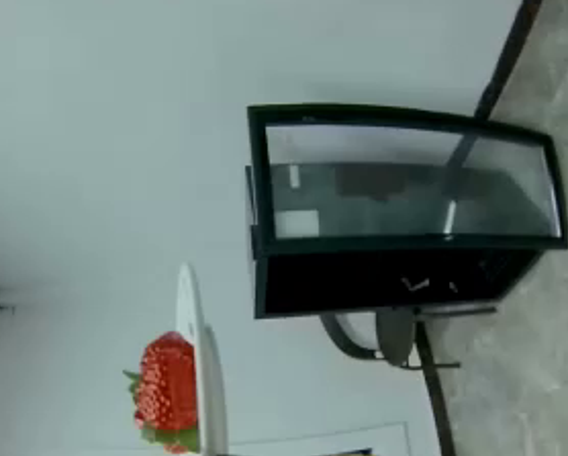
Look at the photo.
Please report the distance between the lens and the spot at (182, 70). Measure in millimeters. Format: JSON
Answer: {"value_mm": 926}
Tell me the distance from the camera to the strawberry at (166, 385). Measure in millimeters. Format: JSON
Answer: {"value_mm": 110}
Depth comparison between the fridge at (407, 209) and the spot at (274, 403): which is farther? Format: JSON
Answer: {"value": "spot at (274, 403)"}
